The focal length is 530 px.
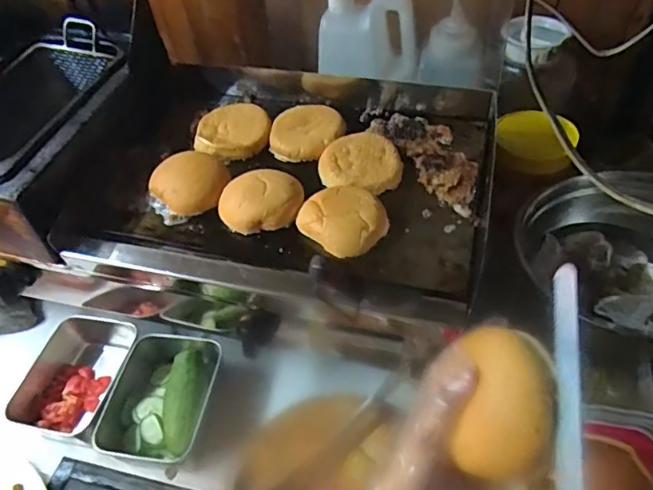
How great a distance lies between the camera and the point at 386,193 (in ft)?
1.885

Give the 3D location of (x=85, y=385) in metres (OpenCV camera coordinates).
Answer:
(-0.282, 0.164, 0.616)

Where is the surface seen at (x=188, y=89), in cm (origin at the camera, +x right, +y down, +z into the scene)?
(-18.6, -21.0, 71.3)

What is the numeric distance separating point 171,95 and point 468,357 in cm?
54.0

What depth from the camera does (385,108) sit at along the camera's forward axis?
2.189ft

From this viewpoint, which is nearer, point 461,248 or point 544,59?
point 461,248

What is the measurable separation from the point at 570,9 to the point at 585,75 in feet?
0.344

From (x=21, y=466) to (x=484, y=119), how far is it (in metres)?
0.641

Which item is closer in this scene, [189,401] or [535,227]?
[189,401]

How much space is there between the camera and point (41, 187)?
1.710ft

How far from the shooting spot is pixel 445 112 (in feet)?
2.143

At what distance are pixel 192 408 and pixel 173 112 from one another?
38.8 cm

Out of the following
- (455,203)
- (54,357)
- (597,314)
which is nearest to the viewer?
(597,314)

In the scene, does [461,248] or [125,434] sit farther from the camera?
[125,434]

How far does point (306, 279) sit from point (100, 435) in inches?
10.37

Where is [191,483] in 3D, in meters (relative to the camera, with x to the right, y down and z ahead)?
(-0.138, 0.242, 0.537)

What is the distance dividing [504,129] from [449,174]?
6.02 inches

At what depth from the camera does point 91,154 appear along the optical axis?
59.1 cm

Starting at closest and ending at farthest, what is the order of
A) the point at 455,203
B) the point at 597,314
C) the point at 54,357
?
the point at 597,314, the point at 455,203, the point at 54,357

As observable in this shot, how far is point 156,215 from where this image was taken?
57.7 cm

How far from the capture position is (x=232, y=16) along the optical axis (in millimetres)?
814

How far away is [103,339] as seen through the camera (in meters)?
0.674

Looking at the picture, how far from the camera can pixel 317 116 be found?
638 millimetres
